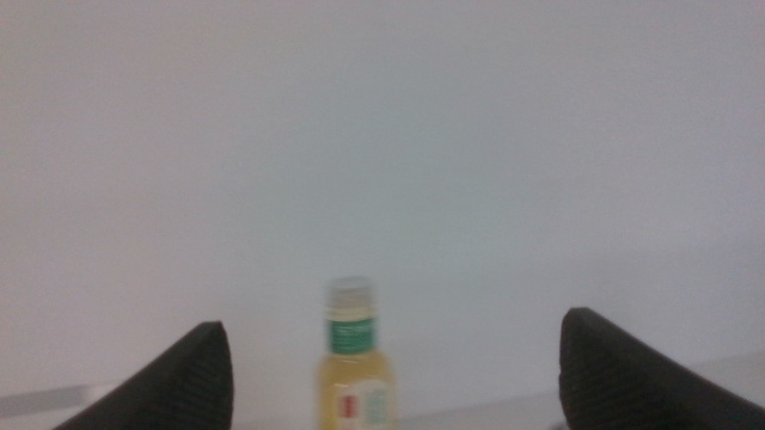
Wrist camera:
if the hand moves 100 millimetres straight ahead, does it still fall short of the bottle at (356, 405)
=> yep
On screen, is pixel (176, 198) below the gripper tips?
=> nope
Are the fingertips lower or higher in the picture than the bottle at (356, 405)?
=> higher
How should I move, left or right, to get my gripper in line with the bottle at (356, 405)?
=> left
